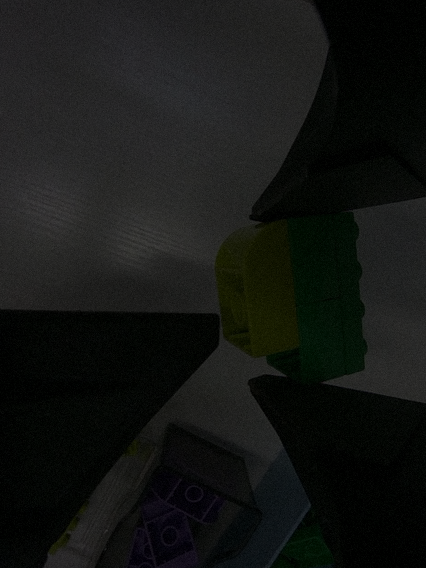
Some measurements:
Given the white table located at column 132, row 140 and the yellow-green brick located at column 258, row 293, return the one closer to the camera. the yellow-green brick
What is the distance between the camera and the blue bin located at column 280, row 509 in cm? about 24.5 cm
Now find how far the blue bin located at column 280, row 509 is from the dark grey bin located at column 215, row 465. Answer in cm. about 5.4 cm
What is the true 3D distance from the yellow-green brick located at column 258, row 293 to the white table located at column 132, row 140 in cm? about 19.3 cm
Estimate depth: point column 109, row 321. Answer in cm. about 10.4 cm
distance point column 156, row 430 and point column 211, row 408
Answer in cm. about 4.9 cm
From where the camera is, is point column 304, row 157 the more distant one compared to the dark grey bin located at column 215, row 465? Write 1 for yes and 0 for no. 0
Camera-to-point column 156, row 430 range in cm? about 28.9 cm
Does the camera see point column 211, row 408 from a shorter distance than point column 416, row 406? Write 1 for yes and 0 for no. 0
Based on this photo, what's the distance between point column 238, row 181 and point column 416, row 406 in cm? about 20.0 cm
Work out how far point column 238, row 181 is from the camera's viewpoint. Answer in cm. about 26.7 cm
